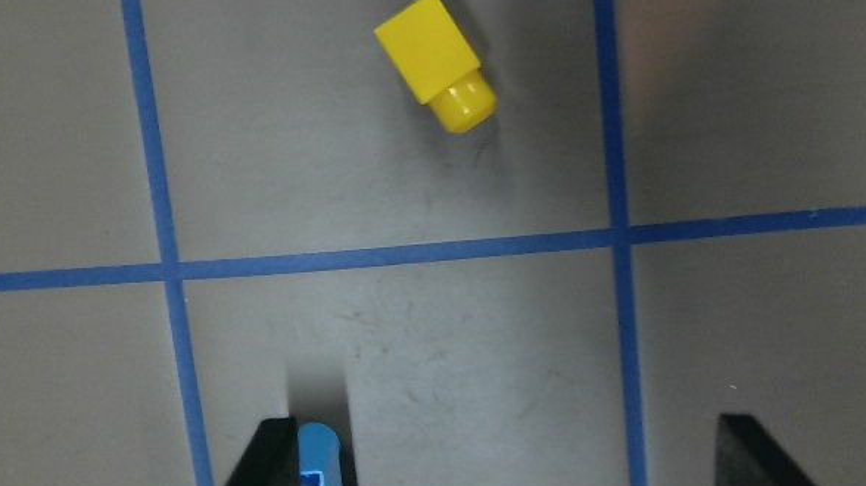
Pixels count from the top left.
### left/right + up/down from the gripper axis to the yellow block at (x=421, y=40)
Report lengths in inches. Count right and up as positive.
(-1.1, 4.0)

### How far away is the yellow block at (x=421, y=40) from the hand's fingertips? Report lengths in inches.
6.8

